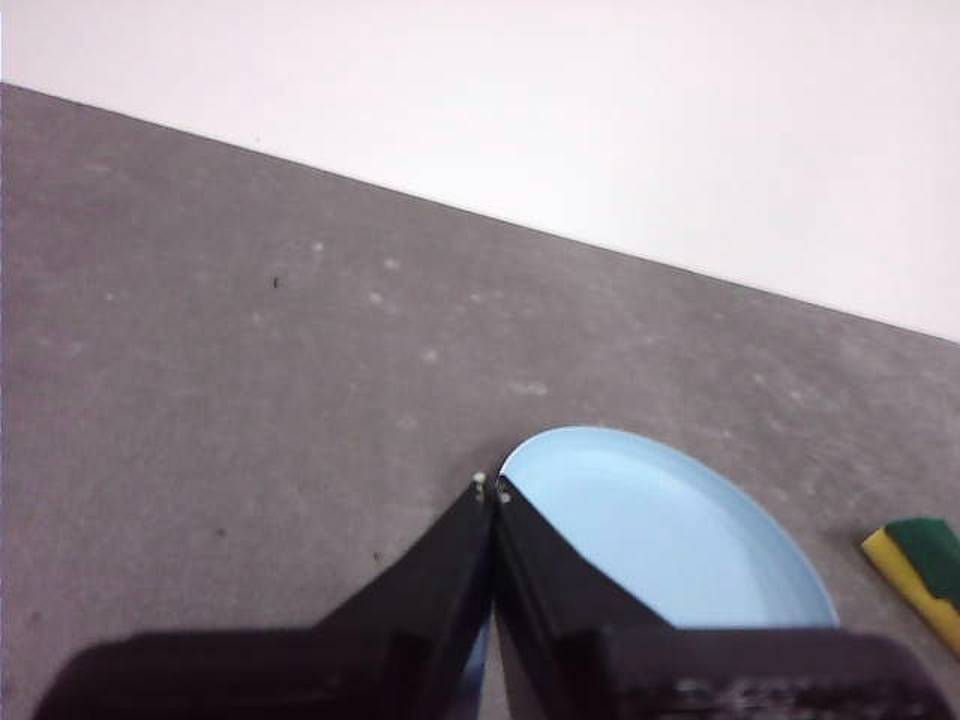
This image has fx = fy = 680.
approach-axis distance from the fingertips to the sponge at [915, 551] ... 26.7 centimetres
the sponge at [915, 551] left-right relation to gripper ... Right
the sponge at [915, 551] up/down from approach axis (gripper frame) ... 20.6 centimetres down
